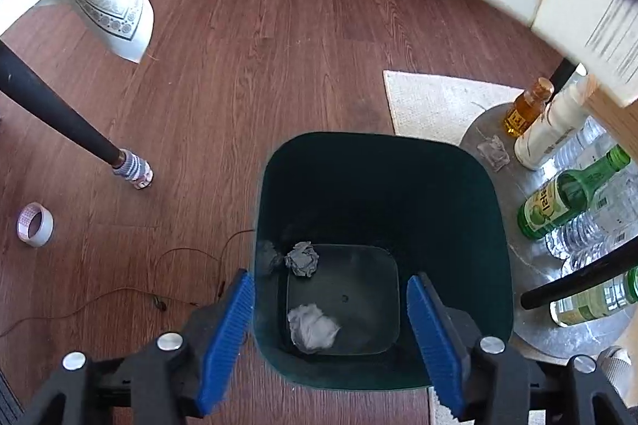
If the robot turned its wrist camera as little as possible so that the dark green trash bin at (490, 267) ended up dead centre, would it turn right or left? -> right
If the robot kept only the right half of the image, would the part of the dark green trash bin at (490, 267) still be visible? -> yes
